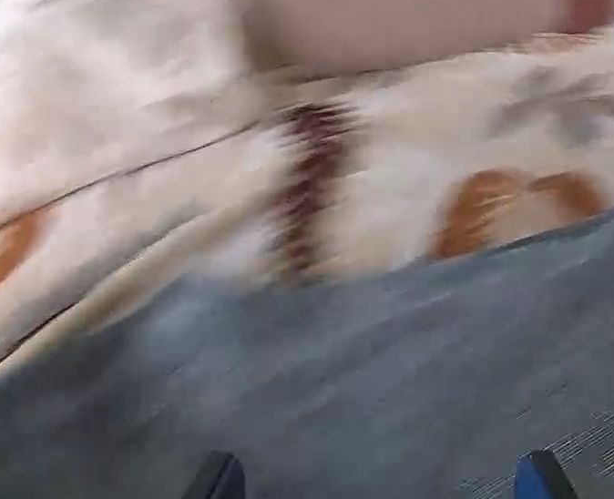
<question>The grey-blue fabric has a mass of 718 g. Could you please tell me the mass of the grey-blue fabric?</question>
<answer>718 g</answer>
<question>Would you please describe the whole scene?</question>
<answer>The photo is blurred by motion and shows a grey-blue fabric surface across the lower part, with two dark gripper tips at the bottom edge, the right one partly blue. Above it is cream fabric with orange, dark red and grey patterned shapes. A plain dusty-pink area is at the top.</answer>
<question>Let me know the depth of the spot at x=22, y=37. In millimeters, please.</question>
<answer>319</answer>
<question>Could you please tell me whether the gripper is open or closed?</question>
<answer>It looks open.</answer>
